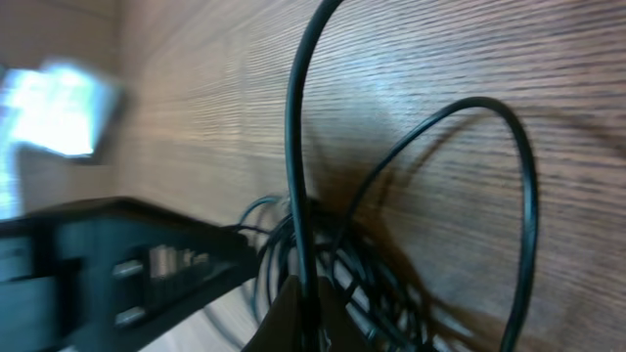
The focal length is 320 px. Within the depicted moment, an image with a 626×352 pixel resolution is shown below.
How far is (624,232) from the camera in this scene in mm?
89

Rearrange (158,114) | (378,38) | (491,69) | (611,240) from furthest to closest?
(158,114), (378,38), (491,69), (611,240)

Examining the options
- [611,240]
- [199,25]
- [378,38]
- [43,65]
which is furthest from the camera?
[43,65]

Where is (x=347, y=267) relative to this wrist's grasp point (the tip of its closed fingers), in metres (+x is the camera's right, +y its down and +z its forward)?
(0.020, 0.013, 0.069)

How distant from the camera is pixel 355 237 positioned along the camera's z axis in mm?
161

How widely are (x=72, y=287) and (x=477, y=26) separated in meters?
0.18

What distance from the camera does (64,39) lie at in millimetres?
686

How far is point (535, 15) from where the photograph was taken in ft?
0.34

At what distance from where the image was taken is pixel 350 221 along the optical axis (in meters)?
0.17

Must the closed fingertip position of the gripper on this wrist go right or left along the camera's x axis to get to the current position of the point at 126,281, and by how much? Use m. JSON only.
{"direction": "left", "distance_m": 0.076}

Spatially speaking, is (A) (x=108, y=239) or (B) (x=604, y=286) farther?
(A) (x=108, y=239)

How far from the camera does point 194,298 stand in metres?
0.15

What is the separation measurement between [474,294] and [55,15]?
0.91 m

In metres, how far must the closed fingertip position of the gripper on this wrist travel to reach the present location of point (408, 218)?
0.07

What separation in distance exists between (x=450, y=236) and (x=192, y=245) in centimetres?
11.2

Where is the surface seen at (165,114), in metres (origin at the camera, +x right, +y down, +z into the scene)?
(-0.193, -0.081, 0.423)

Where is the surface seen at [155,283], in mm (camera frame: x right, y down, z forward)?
(-68, 48, 139)

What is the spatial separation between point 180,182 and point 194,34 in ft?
0.55

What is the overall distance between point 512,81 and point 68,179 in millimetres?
865

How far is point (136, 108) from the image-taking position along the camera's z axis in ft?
1.83

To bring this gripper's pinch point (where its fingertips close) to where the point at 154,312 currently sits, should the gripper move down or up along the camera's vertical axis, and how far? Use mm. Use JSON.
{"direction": "down", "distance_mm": 25}

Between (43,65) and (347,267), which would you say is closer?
(347,267)

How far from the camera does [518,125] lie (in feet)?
0.36

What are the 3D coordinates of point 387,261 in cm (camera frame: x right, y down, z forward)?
(3.7, 4.1, 14.9)

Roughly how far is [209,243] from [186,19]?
1.042ft

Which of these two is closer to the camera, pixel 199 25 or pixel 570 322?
pixel 570 322

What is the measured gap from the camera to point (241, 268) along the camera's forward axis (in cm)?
15.9
